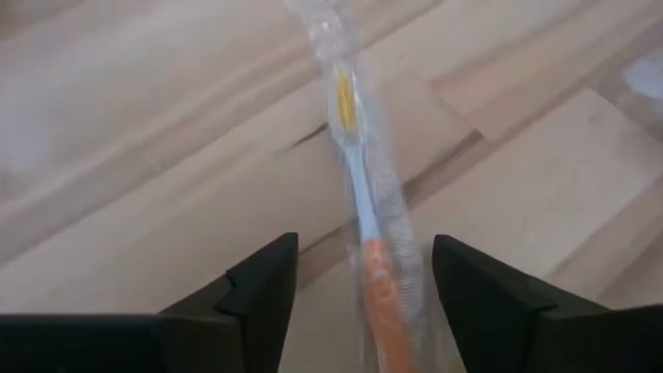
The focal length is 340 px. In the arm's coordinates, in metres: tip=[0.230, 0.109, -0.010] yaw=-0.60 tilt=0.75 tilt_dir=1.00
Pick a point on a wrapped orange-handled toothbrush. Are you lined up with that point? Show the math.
Wrapped orange-handled toothbrush: at (365, 224)
Spot straight below the gripper: (364, 253)
Offset right in the picture ~ 0.000 m
Offset up in the picture ~ 0.010 m
Picture right, in the arm's axes = (cos(yaw), sin(yaw)) = (cos(-0.60), sin(-0.60)) = (0.825, -0.565)
Picture up, in the arm's axes = (-sin(yaw), cos(yaw)) = (0.565, 0.825)
Move = offset right * picture right + offset up * picture up = 0.000 * (0.825, -0.565) + 0.010 * (0.565, 0.825) = (0.006, 0.008) m
Goal = tip + move = (0.230, 0.109) + (0.006, 0.008) = (0.236, 0.117) m
Distance to move = sqrt(0.006**2 + 0.008**2) = 0.010 m
Lined up (within 0.02 m)? 0.010 < 0.02, so yes
